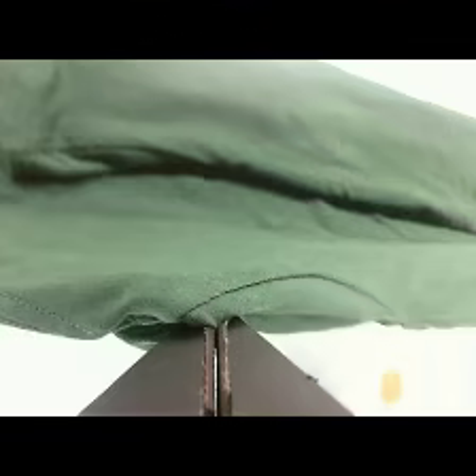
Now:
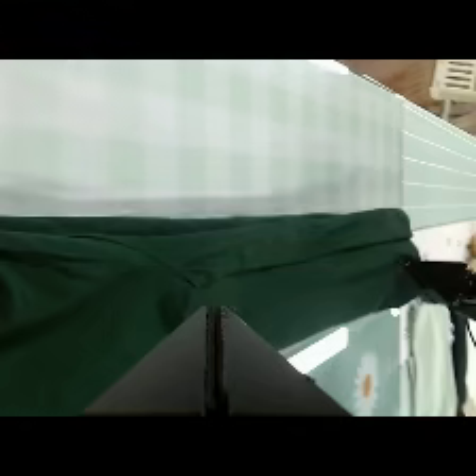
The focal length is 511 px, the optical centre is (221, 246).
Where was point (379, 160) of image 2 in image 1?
out of view
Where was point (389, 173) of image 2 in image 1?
out of view
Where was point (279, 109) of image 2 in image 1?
out of view
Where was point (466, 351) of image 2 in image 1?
out of view
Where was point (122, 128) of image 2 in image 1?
out of view
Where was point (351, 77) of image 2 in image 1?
out of view
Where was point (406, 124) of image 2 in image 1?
out of view
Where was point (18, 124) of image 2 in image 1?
out of view
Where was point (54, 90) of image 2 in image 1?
out of view
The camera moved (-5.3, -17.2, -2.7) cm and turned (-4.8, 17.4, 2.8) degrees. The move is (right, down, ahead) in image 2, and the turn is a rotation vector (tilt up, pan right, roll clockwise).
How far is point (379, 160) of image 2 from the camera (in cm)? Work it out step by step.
Match in image 1: out of view, so can't triangulate
Estimated depth ~ 83.5 cm
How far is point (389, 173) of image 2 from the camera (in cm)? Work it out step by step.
Match in image 1: out of view, so can't triangulate
Estimated depth ~ 88.1 cm
